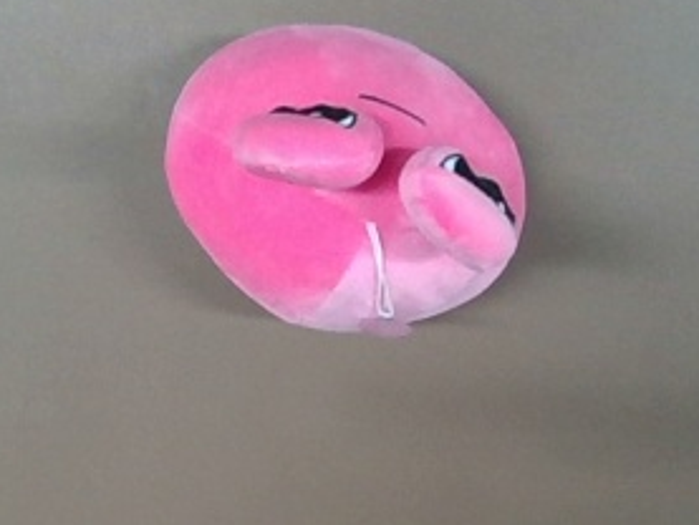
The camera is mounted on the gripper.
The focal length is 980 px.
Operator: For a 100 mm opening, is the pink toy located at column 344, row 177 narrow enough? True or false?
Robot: False
